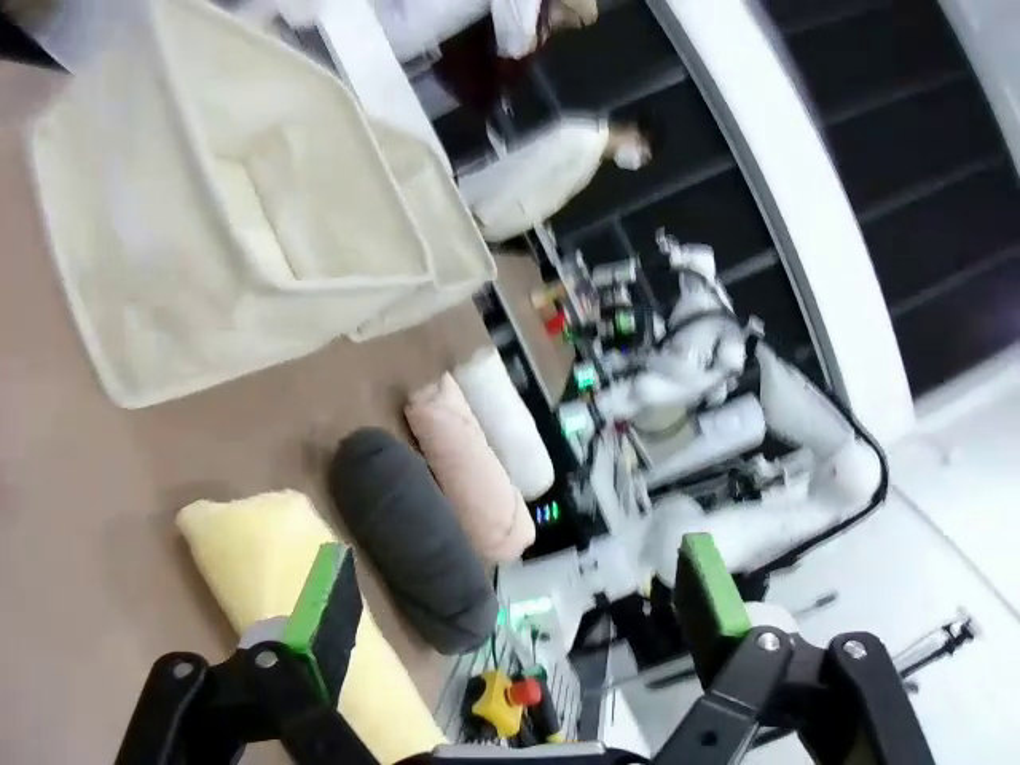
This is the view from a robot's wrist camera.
**Does hugging the right side of the frame give less or more clearance from the yellow towel at x=252, y=545 than hugging the left side? Format: JSON**
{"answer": "more"}

**Going by the picture, should the yellow towel at x=252, y=545 be shifted left or right to make it less off-centre? Format: JSON**
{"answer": "right"}

